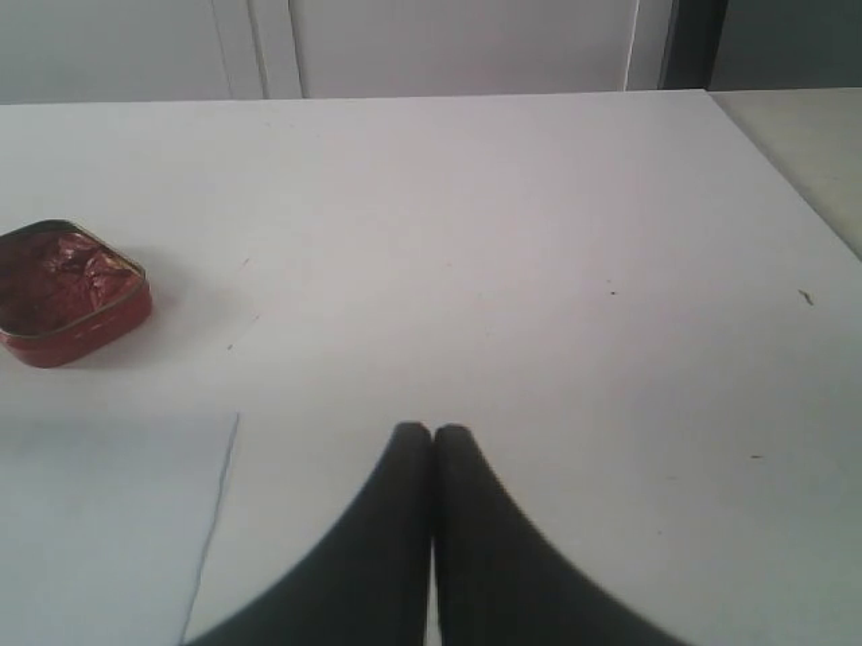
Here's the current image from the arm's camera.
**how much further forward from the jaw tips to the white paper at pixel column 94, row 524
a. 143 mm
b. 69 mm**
a

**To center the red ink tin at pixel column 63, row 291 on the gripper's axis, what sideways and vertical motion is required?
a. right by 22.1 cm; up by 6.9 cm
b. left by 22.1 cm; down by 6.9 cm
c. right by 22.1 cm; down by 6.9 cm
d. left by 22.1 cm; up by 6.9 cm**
b

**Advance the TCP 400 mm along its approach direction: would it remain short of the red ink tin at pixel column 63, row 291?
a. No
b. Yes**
a

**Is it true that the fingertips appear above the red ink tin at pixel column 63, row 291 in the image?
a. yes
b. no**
b

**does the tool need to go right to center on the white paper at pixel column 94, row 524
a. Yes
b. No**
b

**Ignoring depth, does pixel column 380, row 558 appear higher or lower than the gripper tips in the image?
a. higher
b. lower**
b

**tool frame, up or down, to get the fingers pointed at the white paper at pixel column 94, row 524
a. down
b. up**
a

